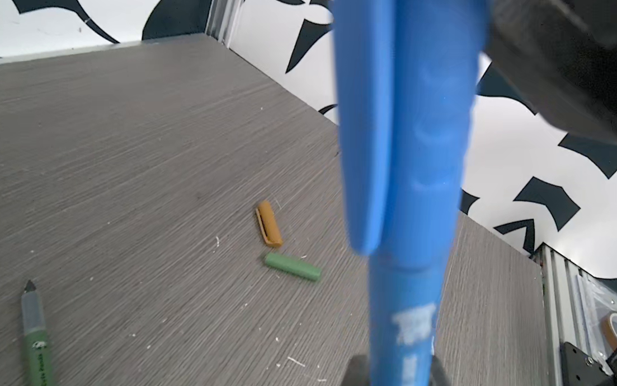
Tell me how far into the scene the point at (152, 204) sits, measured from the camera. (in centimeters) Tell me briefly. The point at (152, 204) sits about 42.0 cm away.
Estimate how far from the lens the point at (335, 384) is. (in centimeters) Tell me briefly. That's 34.4 cm.
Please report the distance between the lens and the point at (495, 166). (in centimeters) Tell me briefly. About 62.4 cm from the camera.
